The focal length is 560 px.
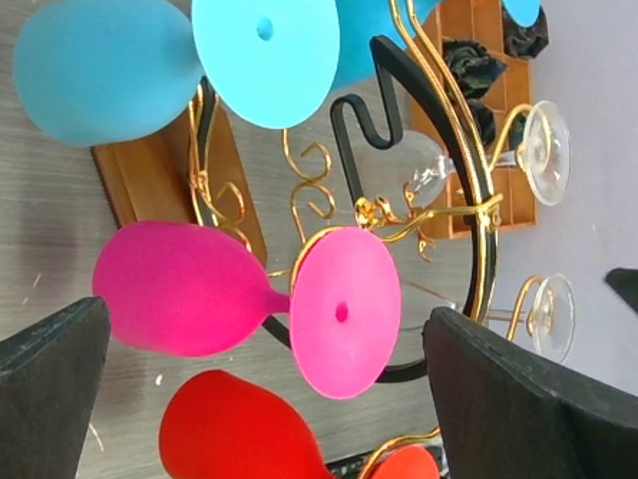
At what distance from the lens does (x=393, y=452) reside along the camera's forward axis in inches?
11.27

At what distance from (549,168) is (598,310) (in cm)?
55.6

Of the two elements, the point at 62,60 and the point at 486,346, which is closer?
the point at 486,346

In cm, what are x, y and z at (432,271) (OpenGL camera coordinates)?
(15.5, -4.5, -78.9)

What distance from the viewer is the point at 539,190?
1.253 ft

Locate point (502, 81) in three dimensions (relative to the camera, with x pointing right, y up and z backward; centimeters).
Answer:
(26.9, 23.3, -85.2)

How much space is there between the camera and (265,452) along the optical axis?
33.3 cm

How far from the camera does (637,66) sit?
845 mm

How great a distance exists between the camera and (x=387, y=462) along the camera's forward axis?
28.2cm

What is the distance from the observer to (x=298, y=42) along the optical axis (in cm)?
22.4

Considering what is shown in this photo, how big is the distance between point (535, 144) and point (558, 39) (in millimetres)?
646

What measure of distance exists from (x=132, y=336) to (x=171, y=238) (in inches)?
2.55

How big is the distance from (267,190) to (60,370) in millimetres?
469

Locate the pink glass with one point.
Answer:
(187, 288)

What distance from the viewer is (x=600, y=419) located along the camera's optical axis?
0.246 feet

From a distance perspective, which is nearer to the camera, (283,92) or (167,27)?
(283,92)

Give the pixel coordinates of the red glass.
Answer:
(244,451)

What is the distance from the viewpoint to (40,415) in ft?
0.332

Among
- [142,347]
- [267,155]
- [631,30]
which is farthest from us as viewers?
[631,30]
